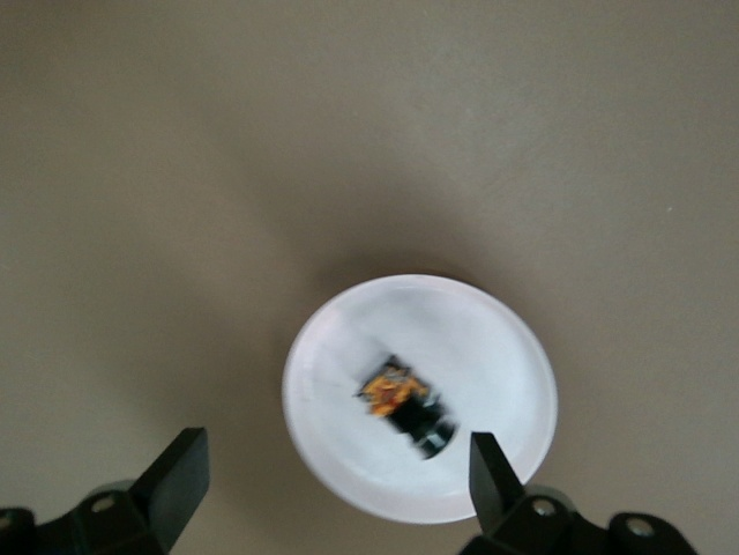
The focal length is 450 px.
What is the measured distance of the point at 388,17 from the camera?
10.94 inches

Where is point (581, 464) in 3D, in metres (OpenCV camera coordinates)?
(0.150, 0.133, 0.318)

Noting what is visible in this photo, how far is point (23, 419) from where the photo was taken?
1.286 ft

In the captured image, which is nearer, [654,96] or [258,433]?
[654,96]

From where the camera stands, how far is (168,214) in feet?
1.08

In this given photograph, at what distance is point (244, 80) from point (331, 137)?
7.1cm

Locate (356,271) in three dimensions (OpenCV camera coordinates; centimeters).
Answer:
(-1.1, -0.6, 31.5)

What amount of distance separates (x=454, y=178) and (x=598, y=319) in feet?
0.44

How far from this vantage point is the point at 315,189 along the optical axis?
308 millimetres

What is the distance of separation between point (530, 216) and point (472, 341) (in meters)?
0.09

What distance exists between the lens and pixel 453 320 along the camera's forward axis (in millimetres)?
306

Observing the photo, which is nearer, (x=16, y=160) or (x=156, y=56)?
(x=156, y=56)

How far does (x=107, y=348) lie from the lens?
1.188ft

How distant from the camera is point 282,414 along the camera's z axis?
35.0cm

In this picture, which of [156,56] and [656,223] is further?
[156,56]

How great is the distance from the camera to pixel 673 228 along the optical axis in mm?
277

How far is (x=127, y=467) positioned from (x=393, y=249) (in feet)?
0.99

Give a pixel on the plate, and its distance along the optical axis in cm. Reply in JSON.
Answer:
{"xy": [484, 347], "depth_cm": 30.6}
